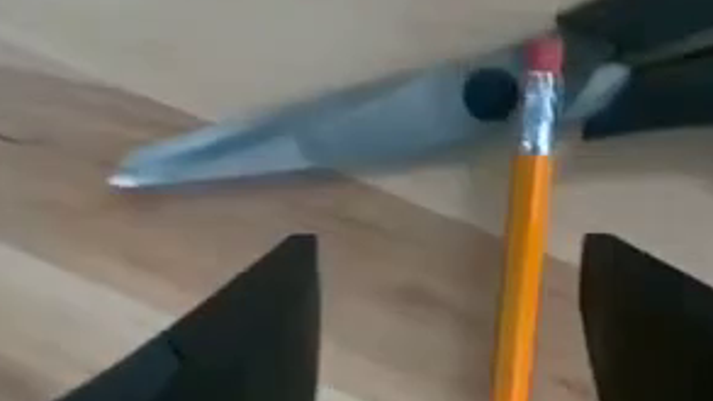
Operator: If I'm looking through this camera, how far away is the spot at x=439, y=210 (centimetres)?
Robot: 15.4 cm
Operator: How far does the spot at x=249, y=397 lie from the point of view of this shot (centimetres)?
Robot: 7.1 cm
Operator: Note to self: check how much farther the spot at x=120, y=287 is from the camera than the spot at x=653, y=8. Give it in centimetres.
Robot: 4.4 cm
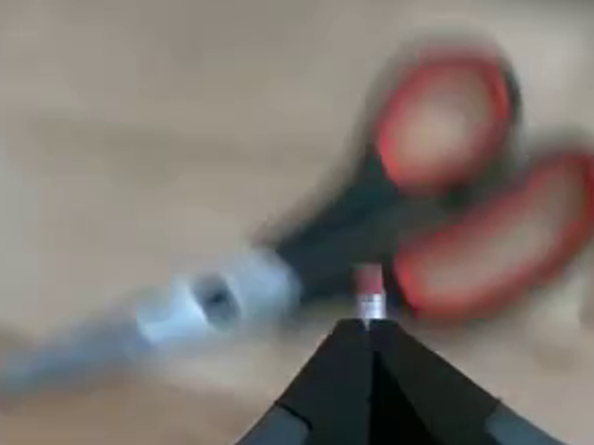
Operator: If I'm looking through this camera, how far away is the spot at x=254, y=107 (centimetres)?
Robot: 20.0 cm
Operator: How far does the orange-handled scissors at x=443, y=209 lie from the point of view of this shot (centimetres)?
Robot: 18.4 cm
